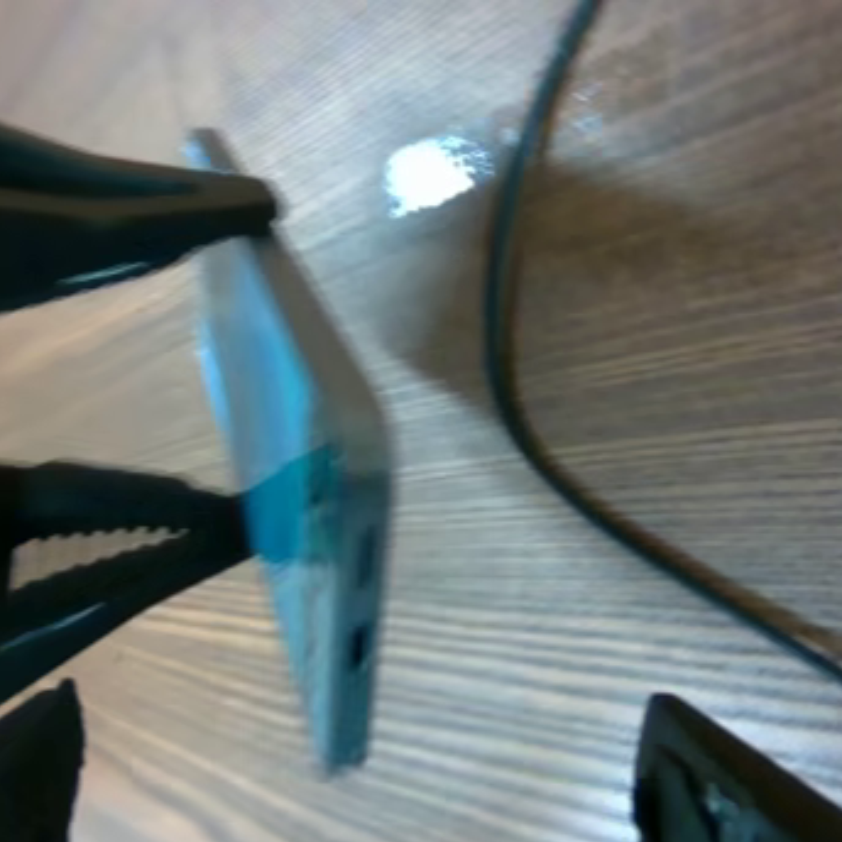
Query: The phone seen at <294, 400>, left or right of the fingertips, and how much in cm? Round it.
Result: Maybe 1 centimetre left.
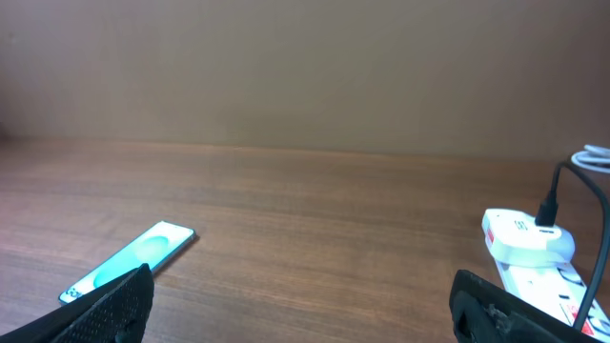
Query: The phone seen at <166, 238>, left or right of the fingertips, and how much in cm? Round it.
Result: Maybe 18 centimetres left.
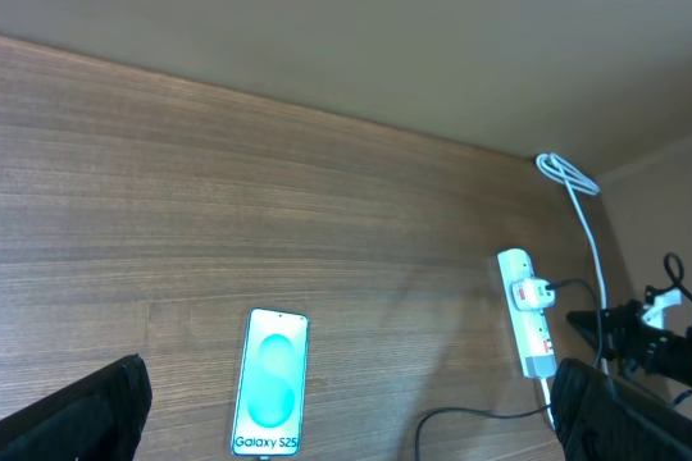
Query: The phone seen at <267, 434>, left or right of the fingertips, and how much in cm? Round it.
Result: Maybe 9 centimetres left.
